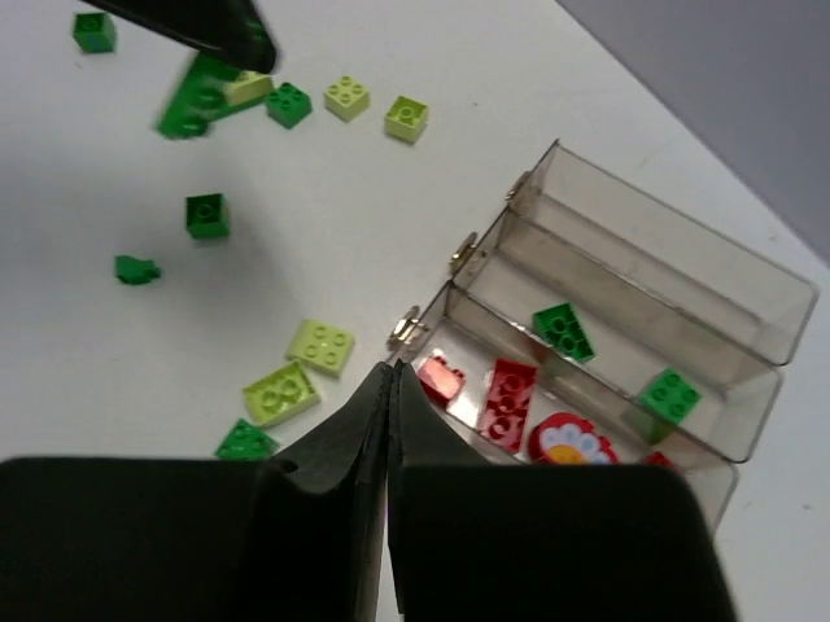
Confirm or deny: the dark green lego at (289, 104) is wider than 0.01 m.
Yes
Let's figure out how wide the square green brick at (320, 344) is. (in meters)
About 0.04 m
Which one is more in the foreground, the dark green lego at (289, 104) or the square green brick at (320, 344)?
The square green brick
